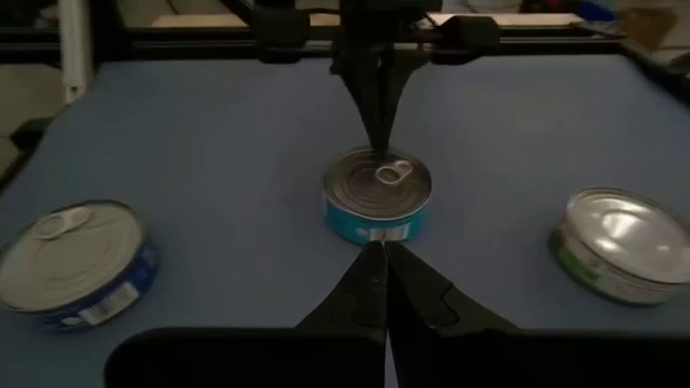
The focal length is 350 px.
> Can you measure the spot at (195, 246) to the spot at (507, 112)? (Unit: cm) Just the number.
35.9
> Can you measure the spot at (150, 203) to the spot at (160, 143)? (Unit: cm) Just the number.
8.6
> Can you measure the spot at (26, 358) to the spot at (345, 142)? (Unit: cm) Just the number.
28.4
> The spot at (507, 112): less than 20 cm from camera?
No
> I want to know how far the spot at (589, 300) is from the camera. (Unit: cm) Just the number.
23.6
> quick q: the spot at (26, 358) under 30 cm from the cam?
Yes
> How far is the spot at (345, 142) from where the picture was taken? (Unit: cm) Just the number.
35.9
